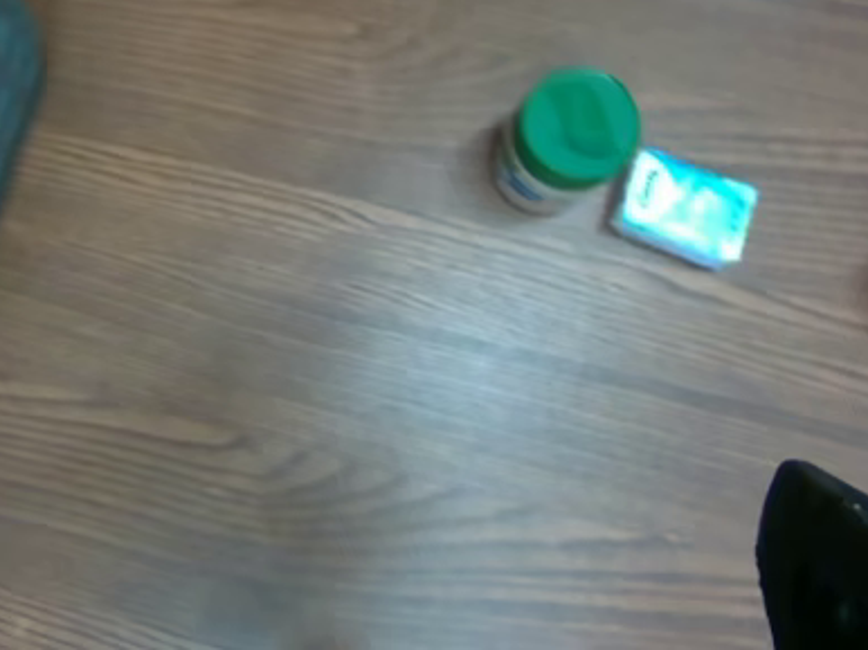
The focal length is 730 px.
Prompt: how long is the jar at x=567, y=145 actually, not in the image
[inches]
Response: It measures roughly 3.7 in.

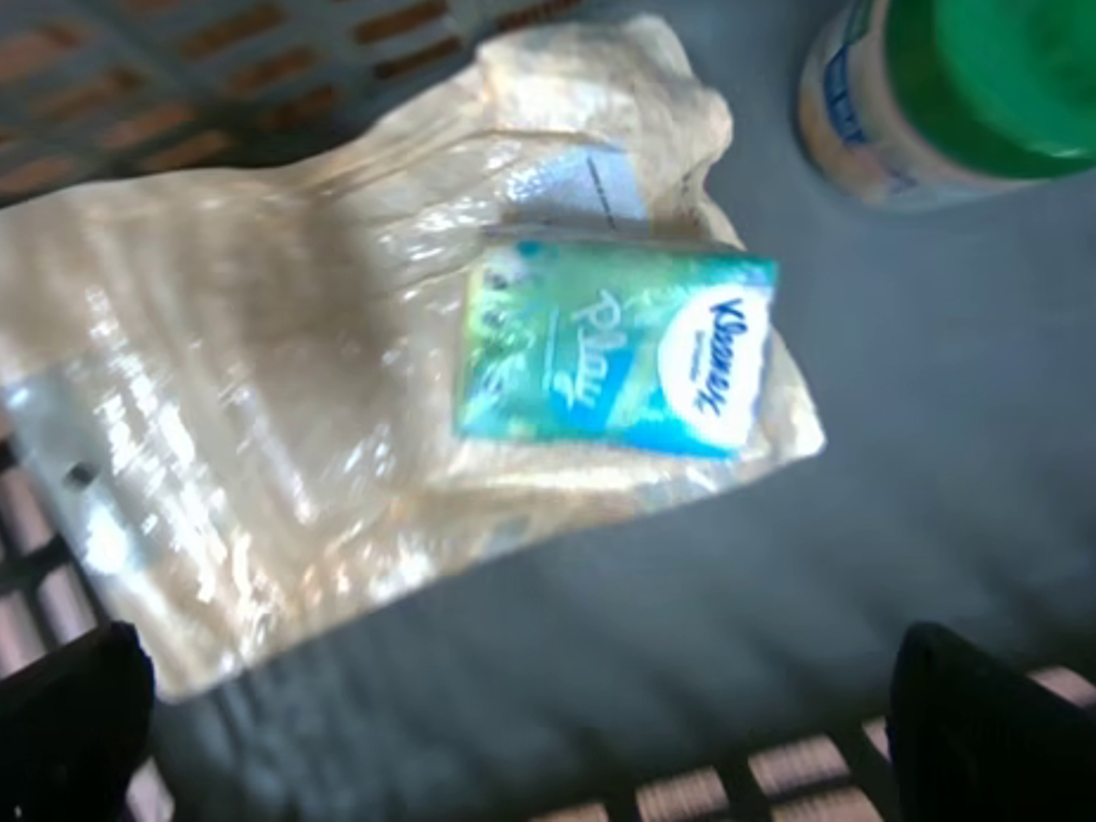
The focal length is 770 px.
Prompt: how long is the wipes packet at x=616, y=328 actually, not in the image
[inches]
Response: It measures roughly 2.9 in.

